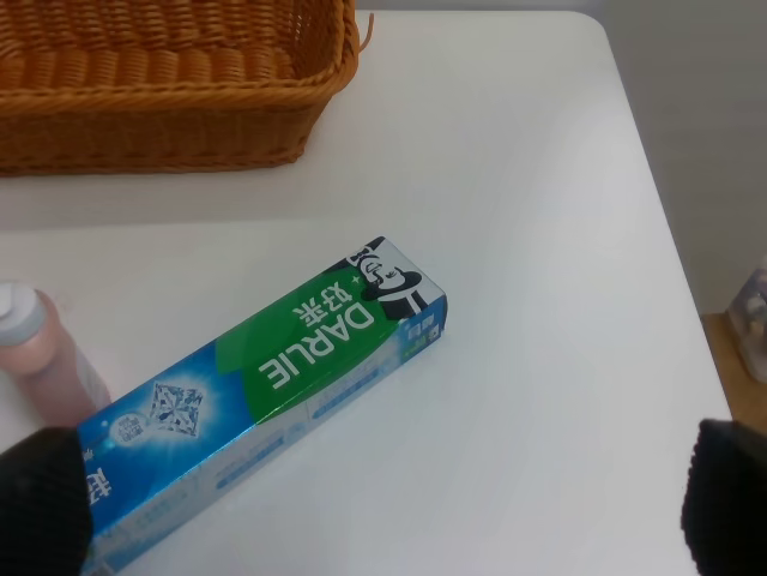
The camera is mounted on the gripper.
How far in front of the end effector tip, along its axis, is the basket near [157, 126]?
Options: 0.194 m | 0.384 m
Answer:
0.384 m
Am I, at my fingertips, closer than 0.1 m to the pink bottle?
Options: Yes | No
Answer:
No
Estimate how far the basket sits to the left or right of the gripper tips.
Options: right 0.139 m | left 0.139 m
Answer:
left 0.139 m
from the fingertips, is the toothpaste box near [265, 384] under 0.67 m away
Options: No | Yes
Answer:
Yes
